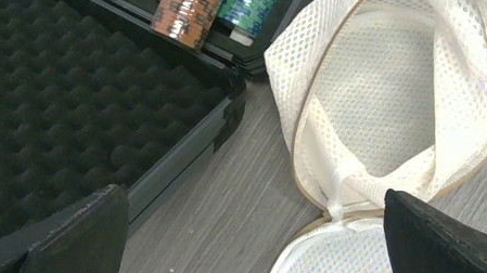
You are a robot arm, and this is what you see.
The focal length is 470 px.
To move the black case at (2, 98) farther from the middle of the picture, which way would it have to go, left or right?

left

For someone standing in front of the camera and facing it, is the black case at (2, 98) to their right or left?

right

